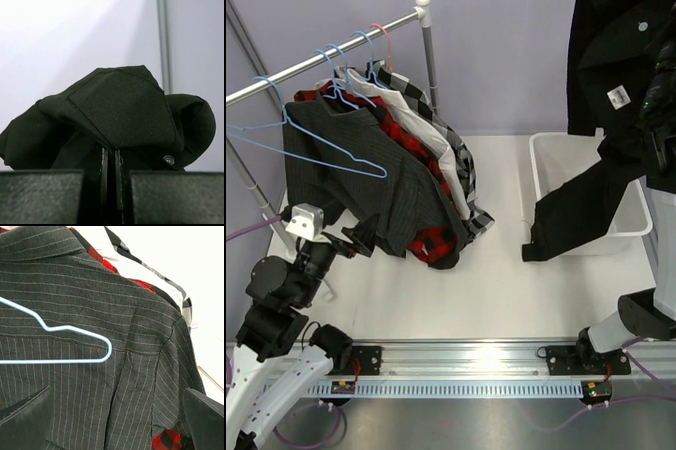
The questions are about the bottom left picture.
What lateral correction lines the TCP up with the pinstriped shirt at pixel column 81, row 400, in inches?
2.2 in to the left
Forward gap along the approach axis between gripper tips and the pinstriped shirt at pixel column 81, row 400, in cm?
9.1 cm
